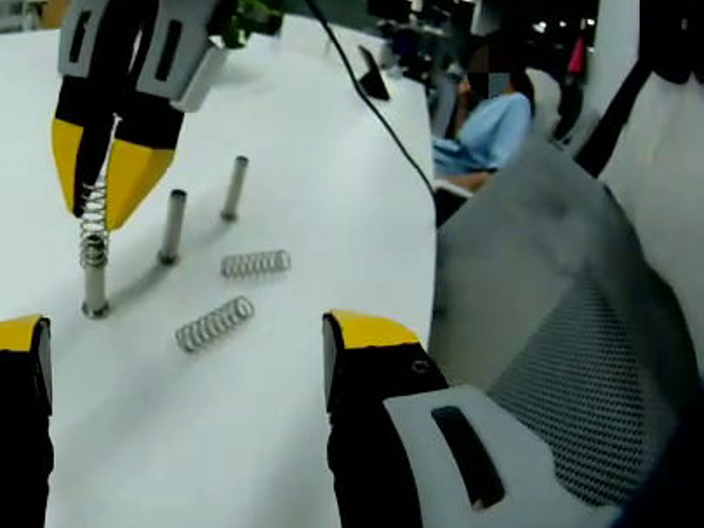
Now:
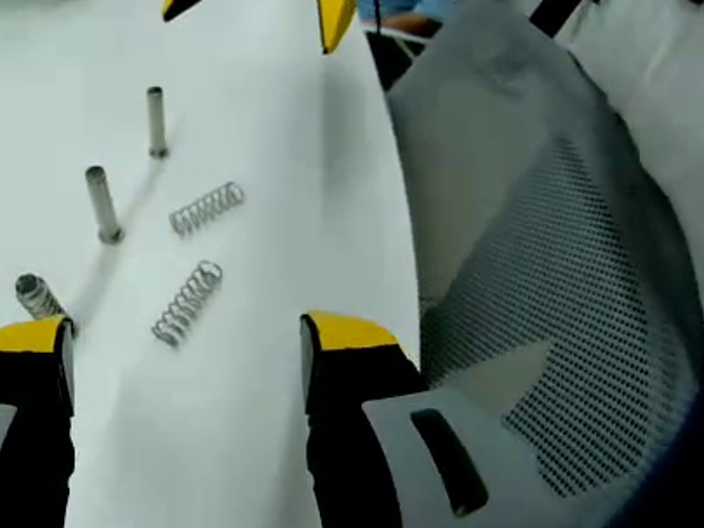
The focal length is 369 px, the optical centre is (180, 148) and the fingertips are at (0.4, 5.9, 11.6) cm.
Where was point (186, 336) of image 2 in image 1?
[206, 349]
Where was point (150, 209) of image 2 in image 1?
[206, 252]
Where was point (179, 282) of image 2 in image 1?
[214, 305]
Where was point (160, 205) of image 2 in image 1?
[217, 251]
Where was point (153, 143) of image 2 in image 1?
[226, 206]
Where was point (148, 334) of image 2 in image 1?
[172, 336]
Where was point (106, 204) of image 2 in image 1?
[178, 225]
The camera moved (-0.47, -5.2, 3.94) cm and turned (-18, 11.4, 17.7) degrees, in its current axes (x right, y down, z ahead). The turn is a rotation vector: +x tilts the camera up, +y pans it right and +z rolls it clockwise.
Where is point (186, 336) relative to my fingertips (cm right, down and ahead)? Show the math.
Same point in image 1: (206, 349)
Lens distortion: large, but it mostly cancels out here
With the camera's turn undone = (206, 349) rotated by (18, -11.4, -17.7) degrees = (171, 213)
Disparity in y = 213 - 336 = -123 px
Pixels from centre = 213 - 148 = 65 px
Depth = (focal length * move down - pixels from centre * move ahead) / disparity = (369 * (-5.2) - 65 * 3.94) / (-123) = (-1918.8 - 256.1) / (-123) = -2174.9 / (-123) = 17.7 cm
Right of the camera: about 0.3 cm
Down from the camera: about 10.0 cm
Offset = (right, down, depth) - fingertips = (0.3, 10.0, 17.7) - (0.4, 5.9, 11.6) = (-0.1, 4.1, 6.1) cm
If I closed now, would that point be between the fingertips? no
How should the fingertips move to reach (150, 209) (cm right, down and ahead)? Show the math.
Same point in image 1: (206, 252)
Lens distortion: small
With the camera's turn undone = (206, 252) rotated by (18, -11.4, -17.7) degrees = (145, 134)
Disparity in y = 134 - 209 = -75 px
Pixels from centre = 134 - 148 = -14 px
Depth = (focal length * move down - pixels from centre * move ahead) / disparity = (369 * (-5.2) - (-14) * 3.94) / (-75) = (-1918.8 - (-55.16)) / (-75) = -1863.64 / (-75) = 24.8 cm
Right of the camera = (x - centre x) * depth / focal length = (150 - 180) * 24.8 / 369 = -2.0 cm
Down from the camera = (y - centre y) * depth / focal length = (209 - 148) * 24.8 / 369 = 4.1 cm
Offset = (right, down, depth) - fingertips = (-2.0, 4.1, 24.8) - (0.4, 5.9, 11.6) = (-2.4, -1.8, 13.2) cm
If I closed now, would that point be between the fingertips? no
